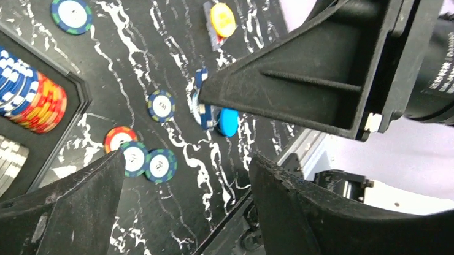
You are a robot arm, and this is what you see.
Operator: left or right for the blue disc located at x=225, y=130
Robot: Right
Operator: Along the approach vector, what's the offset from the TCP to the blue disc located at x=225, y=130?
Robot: Approximately 16.7 cm
